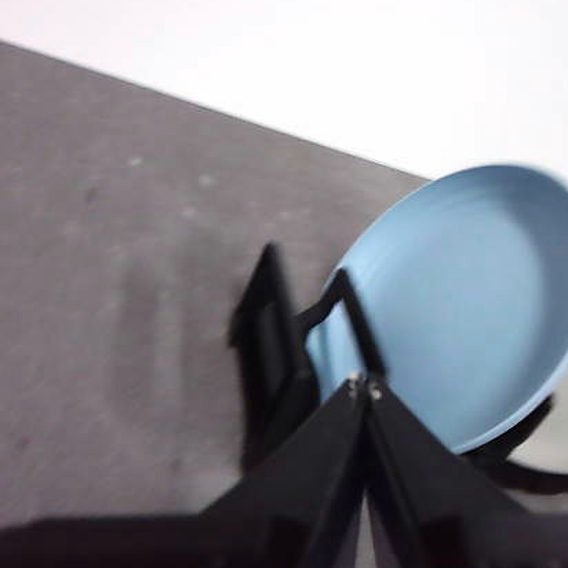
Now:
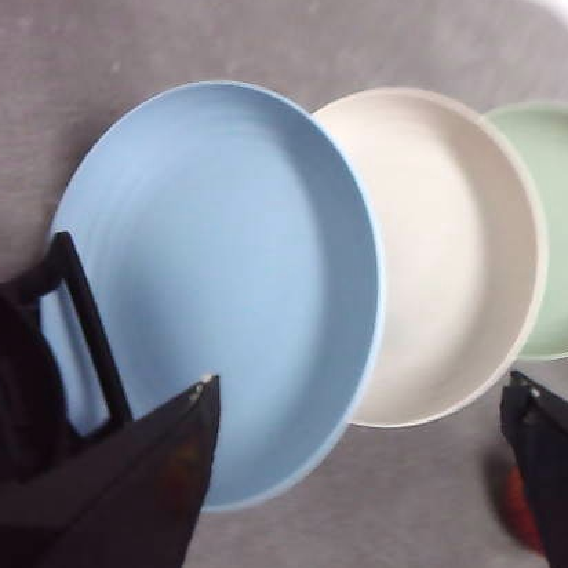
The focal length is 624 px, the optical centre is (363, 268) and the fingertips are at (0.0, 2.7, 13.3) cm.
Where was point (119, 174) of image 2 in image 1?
[380, 251]
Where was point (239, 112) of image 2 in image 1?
[487, 189]
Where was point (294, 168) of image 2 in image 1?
[525, 228]
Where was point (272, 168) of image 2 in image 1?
[505, 232]
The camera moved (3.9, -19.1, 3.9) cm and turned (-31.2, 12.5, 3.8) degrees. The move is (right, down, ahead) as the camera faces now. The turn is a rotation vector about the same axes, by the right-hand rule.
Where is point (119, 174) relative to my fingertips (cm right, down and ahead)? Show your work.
Match in image 1: (380, 251)
Lens distortion: small
Corrected for the turn = (380, 251) rotated by (31.2, -12.5, -3.8) degrees = (214, -136)
Disparity in y = -136 - 174 = -310 px
Pixels from centre = -136 - 268 = -404 px
Depth = (focal length * move down - pixels from centre * move ahead) / disparity = (624 * (-19.1) - (-404) * 3.9) / (-310) = (-11918.4 - (-1575.6)) / (-310) = -10342.8 / (-310) = 33.4 cm
Right of the camera = (x - centre x) * depth / focal length = (119 - 363) * 33.4 / 624 = -13.1 cm
Down from the camera = (y - centre y) * depth / focal length = (174 - 268) * 33.4 / 624 = -5.0 cm
From the fingertips = (right, down, depth) - fingertips = (-13.1, -5.0, 33.4) - (0.0, 2.7, 13.3) = (-13.1, -7.7, 20.1) cm
Would the fingertips close on that exact spot? no
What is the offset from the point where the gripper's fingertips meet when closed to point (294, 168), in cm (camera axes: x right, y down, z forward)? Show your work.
Match in image 1: (525, 228)
Lens distortion: small
Corrected for the turn = (525, 228) rotated by (31.2, -12.5, -3.8) degrees = (385, -168)
Disparity in y = -168 - 168 = -336 px
Pixels from centre = -168 - 268 = -436 px
Depth = (focal length * move down - pixels from centre * move ahead) / disparity = (624 * (-19.1) - (-436) * 3.9) / (-336) = (-11918.4 - (-1700.4)) / (-336) = -10218 / (-336) = 30.4 cm
Right of the camera = (x - centre x) * depth / focal length = (294 - 363) * 30.4 / 624 = -3.4 cm
Down from the camera = (y - centre y) * depth / focal length = (168 - 268) * 30.4 / 624 = -4.9 cm
From the fingertips = (right, down, depth) - fingertips = (-3.4, -4.9, 30.4) - (0.0, 2.7, 13.3) = (-3.4, -7.6, 17.1) cm
Would the fingertips close on that exact spot? no
